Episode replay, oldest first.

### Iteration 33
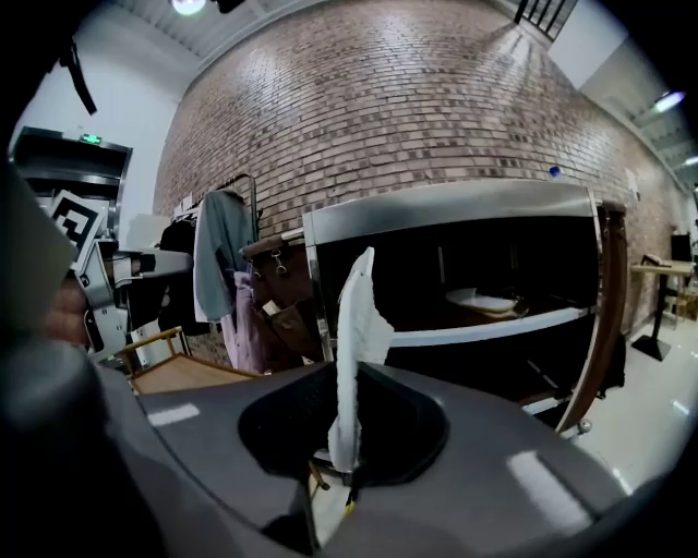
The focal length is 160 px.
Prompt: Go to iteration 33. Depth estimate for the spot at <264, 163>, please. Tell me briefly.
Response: Looks like 34.8 in.


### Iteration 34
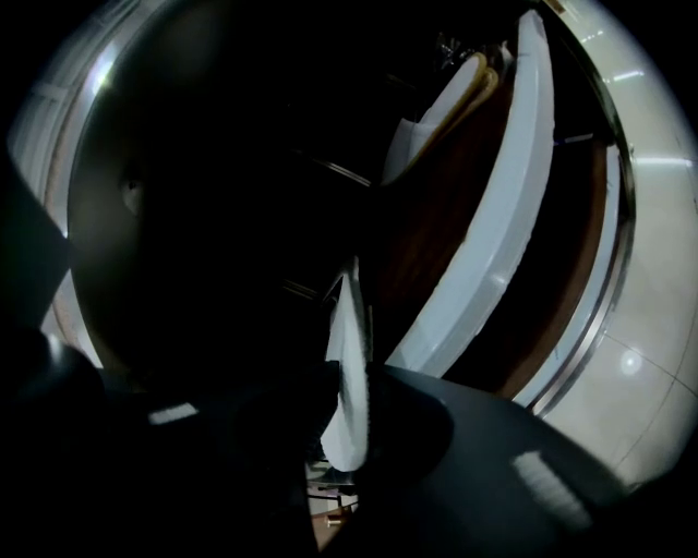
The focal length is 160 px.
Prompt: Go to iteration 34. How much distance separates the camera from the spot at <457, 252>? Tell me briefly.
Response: Approximately 3.3 in.

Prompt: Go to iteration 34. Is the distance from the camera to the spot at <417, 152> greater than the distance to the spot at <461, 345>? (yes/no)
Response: yes

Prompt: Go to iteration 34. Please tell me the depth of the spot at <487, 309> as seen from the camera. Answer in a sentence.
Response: It's about 2.7 in away.

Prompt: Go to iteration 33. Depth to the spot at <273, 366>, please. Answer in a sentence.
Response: I'd estimate 19.6 in.

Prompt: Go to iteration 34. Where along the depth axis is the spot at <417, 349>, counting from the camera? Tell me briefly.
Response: About 3.4 in from the camera.

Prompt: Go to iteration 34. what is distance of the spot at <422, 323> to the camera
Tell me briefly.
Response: 3.5 in.

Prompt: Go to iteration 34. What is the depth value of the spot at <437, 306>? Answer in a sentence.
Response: I'd say 3.3 in.

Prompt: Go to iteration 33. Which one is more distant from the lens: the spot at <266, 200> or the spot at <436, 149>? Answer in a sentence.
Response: It's the spot at <266, 200>.

